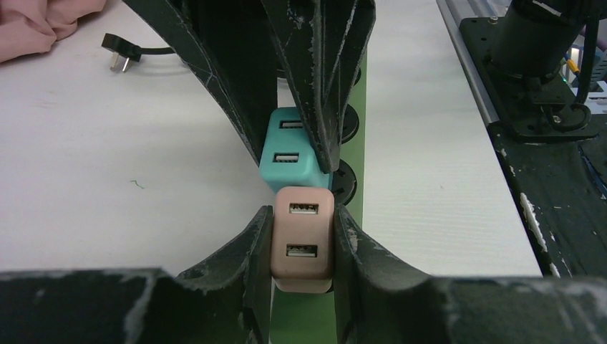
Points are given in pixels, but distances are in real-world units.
Question: how far apart the point at column 185, row 264 and the point at column 286, row 104
Answer: ~17.7 cm.

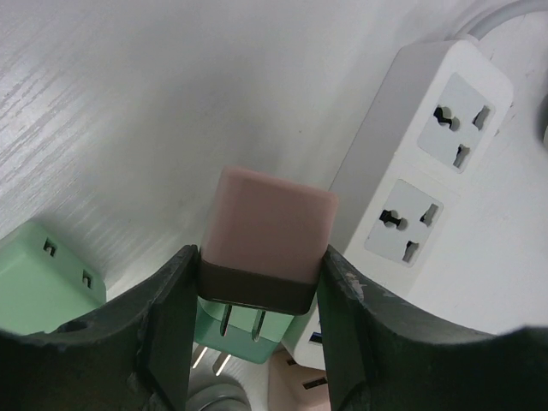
Question: how far apart the point at column 431, row 142 and the point at column 229, row 246
Answer: ~10.1 cm.

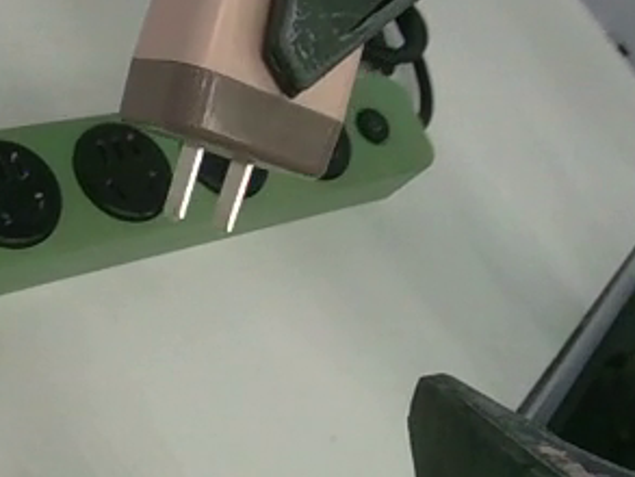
Question: how far apart the point at column 406, row 387 and the point at column 174, row 473
Answer: ~11.8 cm.

